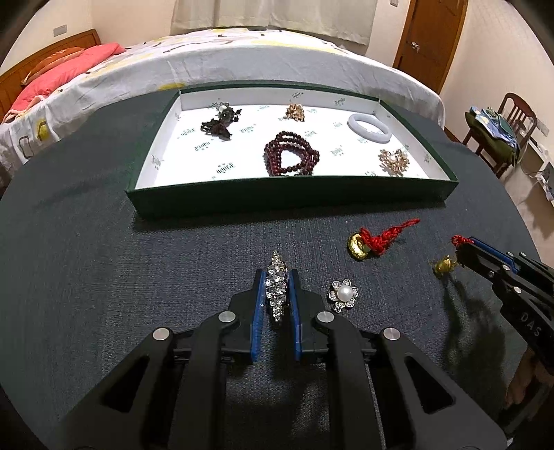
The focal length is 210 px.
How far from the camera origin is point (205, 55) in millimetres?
365

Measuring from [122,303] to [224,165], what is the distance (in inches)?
5.78

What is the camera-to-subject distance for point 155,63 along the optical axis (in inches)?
13.71

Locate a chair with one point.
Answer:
(512, 118)

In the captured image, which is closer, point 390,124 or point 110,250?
point 110,250

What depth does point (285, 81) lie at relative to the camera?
16.12 inches

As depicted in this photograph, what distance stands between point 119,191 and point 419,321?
0.280m

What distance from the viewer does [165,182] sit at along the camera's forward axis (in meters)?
0.171

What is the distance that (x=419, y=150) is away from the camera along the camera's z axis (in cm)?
23.5

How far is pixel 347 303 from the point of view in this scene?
0.125m

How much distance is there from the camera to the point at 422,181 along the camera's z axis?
0.533 feet

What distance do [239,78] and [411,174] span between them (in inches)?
16.56

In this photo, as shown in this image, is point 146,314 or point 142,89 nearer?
point 146,314

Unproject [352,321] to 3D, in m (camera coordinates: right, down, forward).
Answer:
(0.048, 0.063, 0.121)

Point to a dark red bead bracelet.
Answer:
(293, 158)

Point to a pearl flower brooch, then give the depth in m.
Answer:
(343,295), 0.124 m

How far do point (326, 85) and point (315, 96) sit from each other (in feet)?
0.732

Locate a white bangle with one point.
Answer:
[369,128]

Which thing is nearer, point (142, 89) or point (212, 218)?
point (212, 218)

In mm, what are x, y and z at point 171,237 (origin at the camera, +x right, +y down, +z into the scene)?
(-77, 10, 142)

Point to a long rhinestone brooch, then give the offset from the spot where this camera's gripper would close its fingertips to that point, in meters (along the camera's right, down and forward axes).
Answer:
(277, 289), offset (0.000, 0.003, -0.013)

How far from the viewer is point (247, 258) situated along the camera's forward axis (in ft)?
0.460

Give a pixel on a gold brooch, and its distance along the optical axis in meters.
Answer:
[393,162], 0.210 meters
